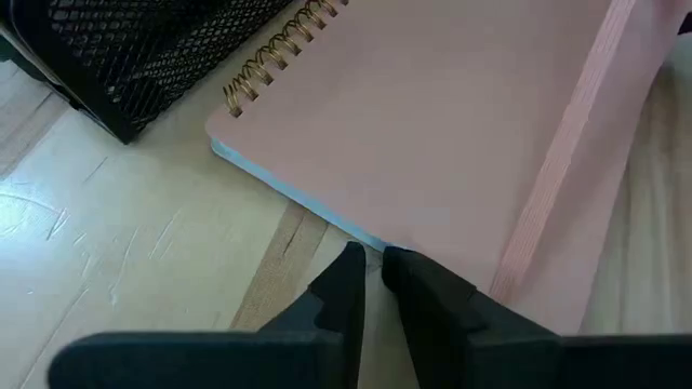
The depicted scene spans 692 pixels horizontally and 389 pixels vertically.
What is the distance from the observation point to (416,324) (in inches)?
3.28

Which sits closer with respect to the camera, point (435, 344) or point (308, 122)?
point (435, 344)

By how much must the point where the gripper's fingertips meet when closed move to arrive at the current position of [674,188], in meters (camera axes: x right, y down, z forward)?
(0.094, -0.022, 0.001)

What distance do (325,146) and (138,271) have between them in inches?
2.50

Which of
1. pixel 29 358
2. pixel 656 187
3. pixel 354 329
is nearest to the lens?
pixel 354 329

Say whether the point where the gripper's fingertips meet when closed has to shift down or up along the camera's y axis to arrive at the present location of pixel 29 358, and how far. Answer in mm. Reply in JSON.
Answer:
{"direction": "down", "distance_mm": 21}

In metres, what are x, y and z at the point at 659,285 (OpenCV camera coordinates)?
(0.087, 0.025, 0.098)

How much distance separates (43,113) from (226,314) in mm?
94

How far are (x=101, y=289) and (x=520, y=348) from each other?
10.3 cm

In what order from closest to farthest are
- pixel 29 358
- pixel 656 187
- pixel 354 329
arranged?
pixel 354 329 → pixel 29 358 → pixel 656 187

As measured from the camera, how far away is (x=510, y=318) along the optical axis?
62mm

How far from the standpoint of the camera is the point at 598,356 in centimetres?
3.5

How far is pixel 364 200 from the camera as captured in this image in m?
0.10

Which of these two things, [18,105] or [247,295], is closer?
[247,295]

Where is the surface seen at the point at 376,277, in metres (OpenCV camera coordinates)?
(0.008, 0.022, 0.098)

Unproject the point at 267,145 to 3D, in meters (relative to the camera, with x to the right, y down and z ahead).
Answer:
(-0.024, -0.016, 0.104)

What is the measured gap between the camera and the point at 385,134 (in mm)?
108

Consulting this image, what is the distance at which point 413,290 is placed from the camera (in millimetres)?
85

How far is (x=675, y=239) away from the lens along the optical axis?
0.340 feet

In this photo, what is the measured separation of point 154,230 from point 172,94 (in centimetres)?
4.7

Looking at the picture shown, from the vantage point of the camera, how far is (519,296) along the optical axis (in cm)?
9.3

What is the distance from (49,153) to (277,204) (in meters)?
0.08

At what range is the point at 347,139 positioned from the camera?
0.349 ft

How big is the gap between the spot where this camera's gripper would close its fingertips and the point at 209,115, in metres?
0.07

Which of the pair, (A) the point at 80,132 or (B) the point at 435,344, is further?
(A) the point at 80,132

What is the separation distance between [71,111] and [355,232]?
0.340 ft

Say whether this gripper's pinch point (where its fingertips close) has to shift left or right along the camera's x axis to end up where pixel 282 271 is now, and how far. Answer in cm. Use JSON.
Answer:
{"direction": "left", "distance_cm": 2.9}
